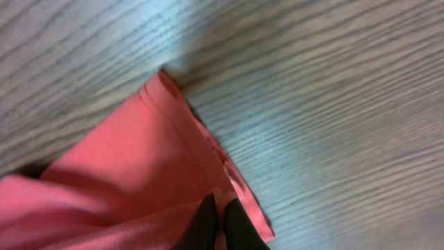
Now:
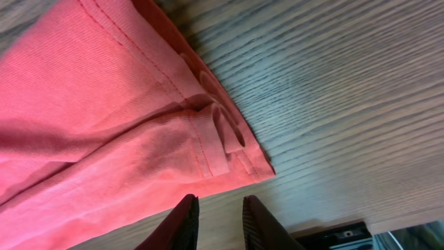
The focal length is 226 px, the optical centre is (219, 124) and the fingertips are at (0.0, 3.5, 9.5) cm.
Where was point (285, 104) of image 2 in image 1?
[278, 180]
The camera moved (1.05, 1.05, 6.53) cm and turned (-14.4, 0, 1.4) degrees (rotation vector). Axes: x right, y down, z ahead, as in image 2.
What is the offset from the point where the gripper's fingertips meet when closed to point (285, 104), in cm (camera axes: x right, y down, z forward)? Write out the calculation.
Same point in image 1: (278, 180)
Lens distortion: small
With the camera's turn undone = (278, 180) rotated by (14.4, 0, -1.4) degrees = (277, 121)
Shift in y = 121 - 104 = 17 px
Pixels from centre = 121 - 124 = -3 px
Depth = (focal length × move down - pixels from centre × move ahead) / shift = (226 × 1.05 - (-3) × 6.53) / 17 = (237.3 - (-19.59)) / 17 = 256.89 / 17 = 15.1 cm
Right of the camera = (x - centre x) × depth / focal length = (285 - 219) × 15.1 / 226 = 4.4 cm
Down from the camera = (y - centre y) × depth / focal length = (104 - 124) × 15.1 / 226 = -1.3 cm
From the fingertips = (right, down, depth) - fingertips = (4.4, -1.3, 15.1) - (0.0, 3.5, 9.5) = (4.4, -4.8, 5.6) cm
Would closing now pinch that exact spot? no
